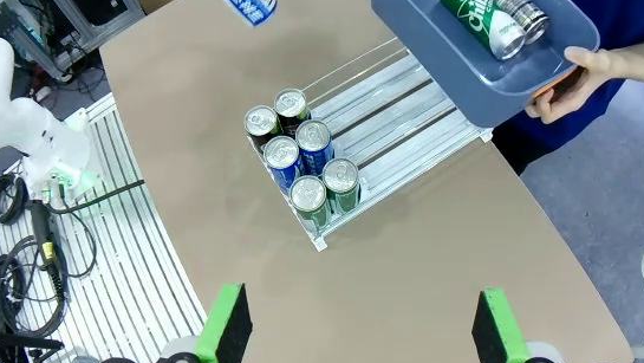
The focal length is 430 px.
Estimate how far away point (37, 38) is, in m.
1.70
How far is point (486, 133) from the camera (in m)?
0.75
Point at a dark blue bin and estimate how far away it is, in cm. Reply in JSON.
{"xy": [490, 90], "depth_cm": 42.7}
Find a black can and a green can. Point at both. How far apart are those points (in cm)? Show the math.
Black can: pixel (262, 123), depth ≈ 64.4 cm
Green can: pixel (306, 192), depth ≈ 58.9 cm
Offset in the image plane ≈ 12.8 cm
Depth offset = 64.4 - 58.9 = 5.5 cm
Distance = √(offset in the image plane² + depth offset²) = √(12.8² + 5.5²) = 13.9 cm
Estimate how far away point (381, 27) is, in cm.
85.7
